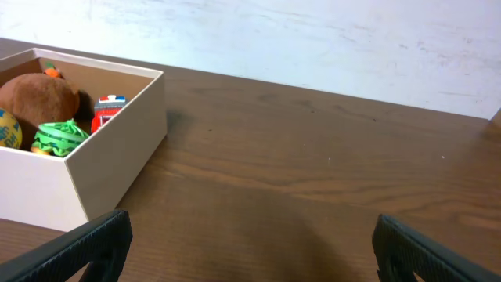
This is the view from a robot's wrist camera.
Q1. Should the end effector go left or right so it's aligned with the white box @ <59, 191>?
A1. Left

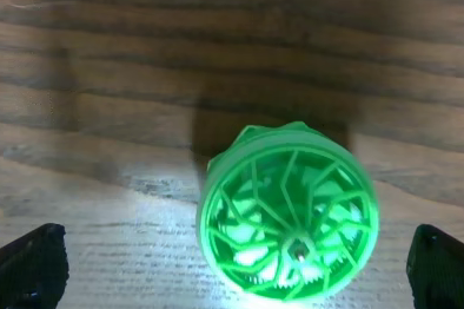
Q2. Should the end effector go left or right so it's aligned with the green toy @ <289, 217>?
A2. Right

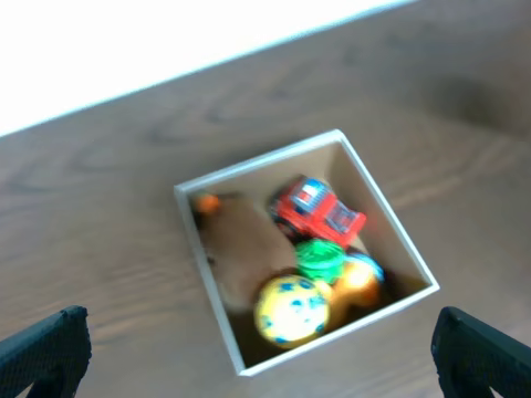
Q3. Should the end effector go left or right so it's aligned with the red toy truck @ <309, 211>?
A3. Right

